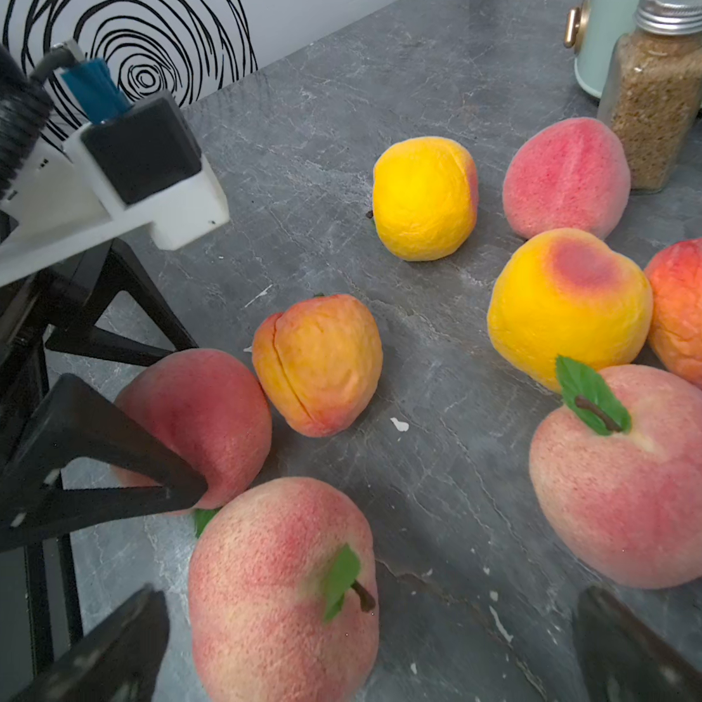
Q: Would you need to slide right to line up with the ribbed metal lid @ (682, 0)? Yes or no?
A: yes
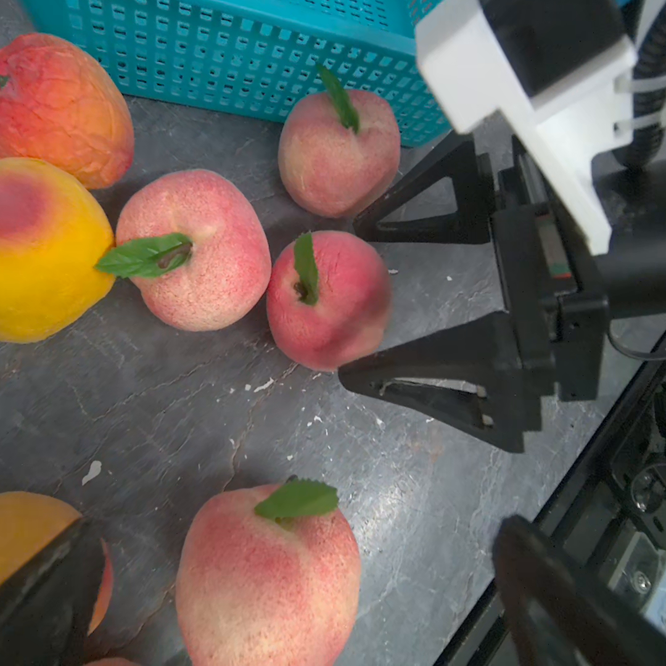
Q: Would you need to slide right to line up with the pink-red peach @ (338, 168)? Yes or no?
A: yes
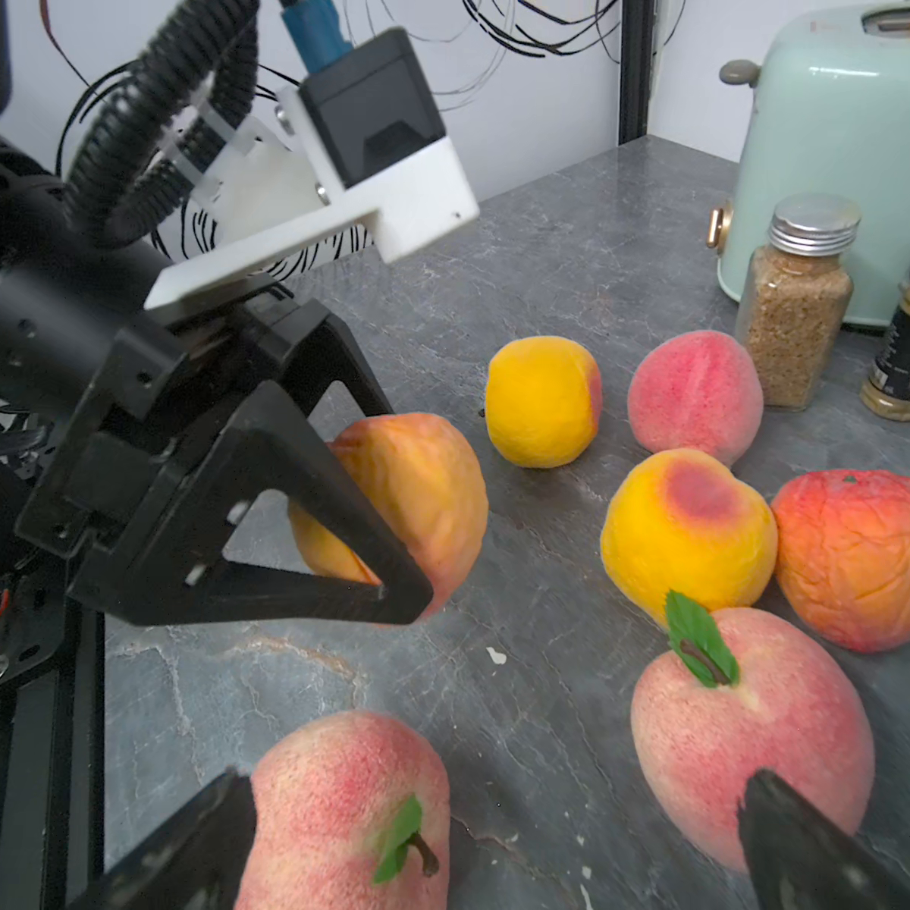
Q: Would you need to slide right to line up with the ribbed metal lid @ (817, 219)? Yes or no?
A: yes
